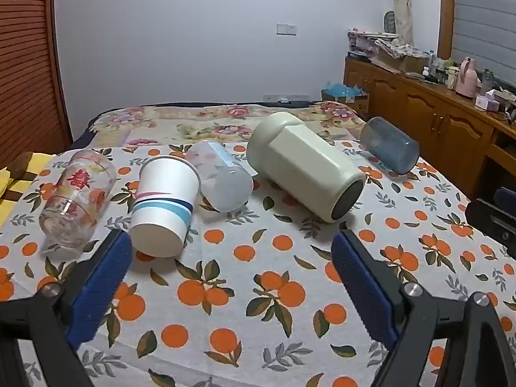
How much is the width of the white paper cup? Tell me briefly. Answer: 5.4 cm
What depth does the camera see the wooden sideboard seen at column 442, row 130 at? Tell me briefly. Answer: Close to 120.1 cm.
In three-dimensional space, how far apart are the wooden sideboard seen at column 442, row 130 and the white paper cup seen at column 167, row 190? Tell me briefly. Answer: The distance is about 158.5 cm.
